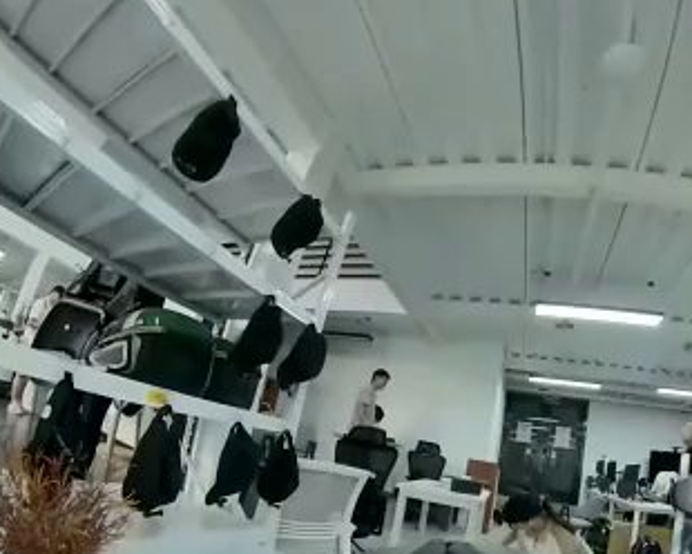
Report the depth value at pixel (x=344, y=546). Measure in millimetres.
1284 millimetres
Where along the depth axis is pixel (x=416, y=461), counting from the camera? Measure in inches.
147.6 inches
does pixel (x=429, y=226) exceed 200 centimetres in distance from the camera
yes
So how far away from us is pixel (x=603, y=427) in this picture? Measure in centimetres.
386.7 centimetres
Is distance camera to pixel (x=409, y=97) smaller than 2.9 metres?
yes
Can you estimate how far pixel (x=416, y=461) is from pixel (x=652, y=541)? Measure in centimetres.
298.2 centimetres
